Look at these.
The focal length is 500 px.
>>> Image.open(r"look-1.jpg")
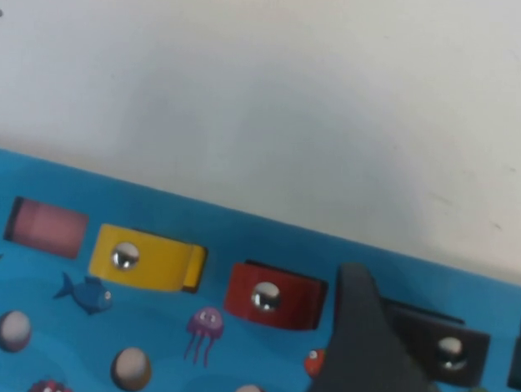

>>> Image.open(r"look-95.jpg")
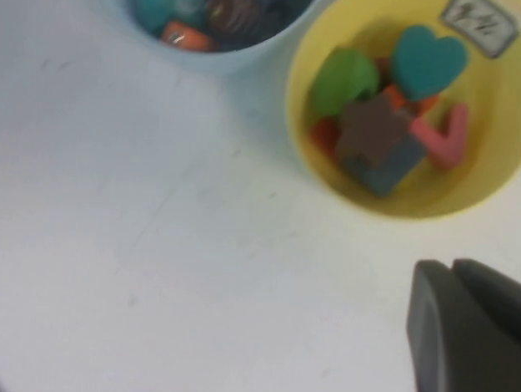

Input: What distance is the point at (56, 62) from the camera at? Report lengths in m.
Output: Approx. 0.301 m.
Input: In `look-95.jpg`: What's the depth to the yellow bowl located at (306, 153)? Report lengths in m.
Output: Approx. 0.262 m.
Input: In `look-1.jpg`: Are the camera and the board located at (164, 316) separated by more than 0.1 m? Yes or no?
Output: Yes.
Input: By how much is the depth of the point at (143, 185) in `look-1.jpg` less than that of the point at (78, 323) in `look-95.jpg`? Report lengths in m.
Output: 0.111 m.
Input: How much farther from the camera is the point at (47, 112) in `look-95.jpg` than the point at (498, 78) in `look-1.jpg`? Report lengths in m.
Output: 0.134 m.
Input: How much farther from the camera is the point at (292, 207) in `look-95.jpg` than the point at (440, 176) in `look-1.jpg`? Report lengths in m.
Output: 0.130 m.
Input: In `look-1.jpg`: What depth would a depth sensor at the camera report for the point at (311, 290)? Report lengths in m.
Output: Approx. 0.120 m.
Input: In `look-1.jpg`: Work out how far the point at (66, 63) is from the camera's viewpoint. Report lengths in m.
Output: Approx. 0.176 m.
